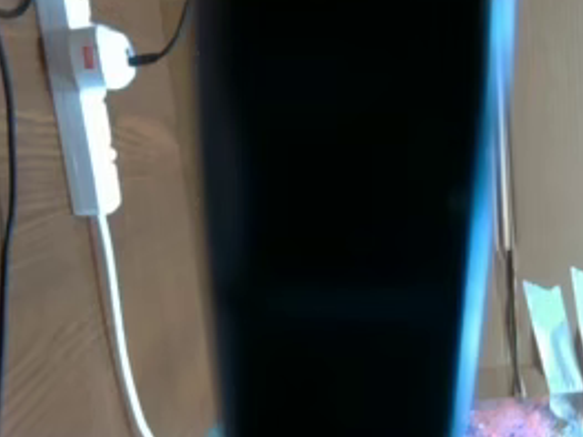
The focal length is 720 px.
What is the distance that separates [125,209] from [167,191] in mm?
169

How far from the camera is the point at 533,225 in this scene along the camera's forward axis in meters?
1.004

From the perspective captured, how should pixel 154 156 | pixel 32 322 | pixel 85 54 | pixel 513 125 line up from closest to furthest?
pixel 32 322
pixel 85 54
pixel 154 156
pixel 513 125

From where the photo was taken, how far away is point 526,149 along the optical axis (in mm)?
990

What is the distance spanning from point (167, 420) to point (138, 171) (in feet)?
0.903

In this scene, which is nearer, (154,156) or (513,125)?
(154,156)

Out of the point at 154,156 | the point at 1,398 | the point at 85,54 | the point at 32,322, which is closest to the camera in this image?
the point at 1,398

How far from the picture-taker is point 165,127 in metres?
0.926

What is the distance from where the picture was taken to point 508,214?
100.4cm

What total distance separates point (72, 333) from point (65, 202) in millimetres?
106

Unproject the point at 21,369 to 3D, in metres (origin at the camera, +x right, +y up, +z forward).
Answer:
(-0.182, -0.102, 0.493)

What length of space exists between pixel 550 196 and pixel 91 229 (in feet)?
2.114

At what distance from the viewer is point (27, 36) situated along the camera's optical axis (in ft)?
1.859

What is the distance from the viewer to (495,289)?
1.019 m

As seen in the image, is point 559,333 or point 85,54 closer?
point 85,54

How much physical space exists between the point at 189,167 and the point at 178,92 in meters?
0.103

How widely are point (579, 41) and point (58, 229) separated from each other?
733 millimetres

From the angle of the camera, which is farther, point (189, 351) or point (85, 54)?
point (189, 351)

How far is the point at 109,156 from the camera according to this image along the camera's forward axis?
0.639m

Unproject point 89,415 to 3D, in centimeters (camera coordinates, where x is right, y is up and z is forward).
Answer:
(-16.5, -16.3, 59.5)

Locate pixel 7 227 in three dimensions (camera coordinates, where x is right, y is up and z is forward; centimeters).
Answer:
(-19.1, -0.7, 49.9)

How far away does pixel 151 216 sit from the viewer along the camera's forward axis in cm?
83.0

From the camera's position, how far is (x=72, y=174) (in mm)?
608
